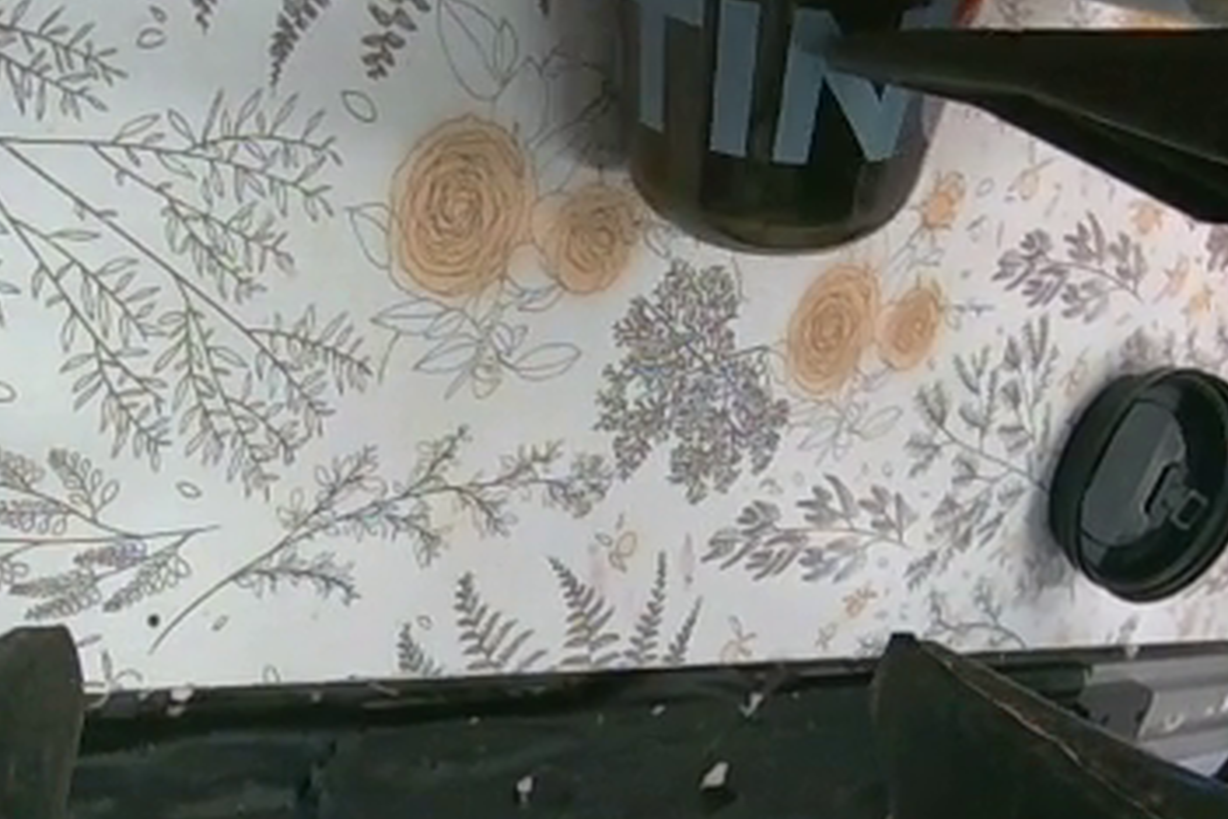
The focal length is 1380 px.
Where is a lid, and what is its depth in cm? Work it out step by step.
Pixel: (1159, 460)
Endpoints: (1115, 592), (1188, 373)
Apparent size = sqrt((1188 - 1115)^2 + (592 - 373)^2) = 231 px
Physical size ≈ 9.0 cm
Depth = focal length * physical size / apparent size = 1380 * 9.0 / 231 = 53.8 cm
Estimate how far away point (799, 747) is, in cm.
48.0
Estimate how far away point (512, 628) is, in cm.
35.9
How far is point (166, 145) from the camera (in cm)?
24.9
